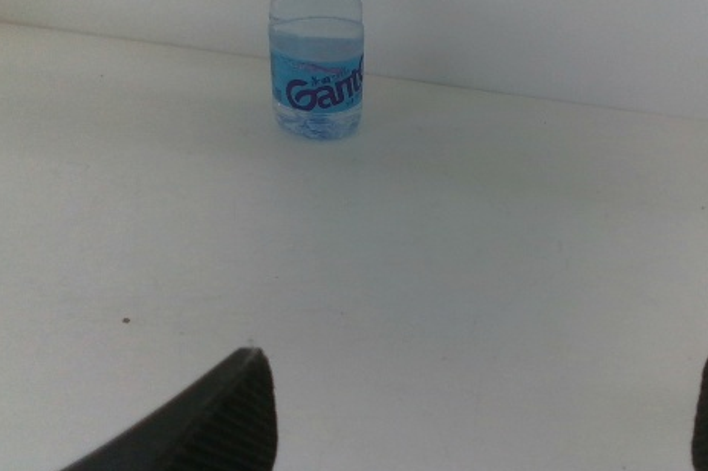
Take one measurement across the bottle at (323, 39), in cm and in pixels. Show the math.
Physical size ≈ 6.4 cm
Endpoints: (269, 39), (363, 39)
Size in pixels = 363 − 269 = 94 px
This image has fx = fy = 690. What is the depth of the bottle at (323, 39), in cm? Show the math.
Depth = focal length × physical size / size in pixels = 690 × 6.4 / 94 = 47.0 cm
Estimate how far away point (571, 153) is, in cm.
55.4
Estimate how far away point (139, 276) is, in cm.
36.8
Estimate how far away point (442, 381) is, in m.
0.330
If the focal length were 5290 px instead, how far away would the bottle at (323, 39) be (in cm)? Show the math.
Depth = focal length × physical size / size in pixels = 5290 × 6.4 / 94 = 360.2 cm
